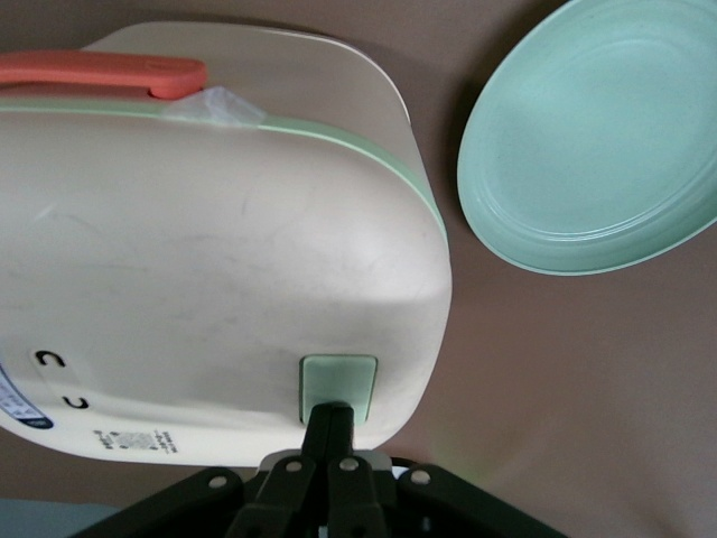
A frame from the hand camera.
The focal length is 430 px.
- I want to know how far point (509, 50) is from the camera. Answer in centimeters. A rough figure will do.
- 25 centimeters
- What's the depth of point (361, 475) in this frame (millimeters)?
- 102 millimeters
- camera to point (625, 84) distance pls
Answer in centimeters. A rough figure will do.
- 26 centimeters
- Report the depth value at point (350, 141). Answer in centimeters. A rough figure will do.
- 12 centimeters
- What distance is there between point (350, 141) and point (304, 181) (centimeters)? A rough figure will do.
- 2 centimeters
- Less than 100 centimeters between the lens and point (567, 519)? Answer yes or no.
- yes
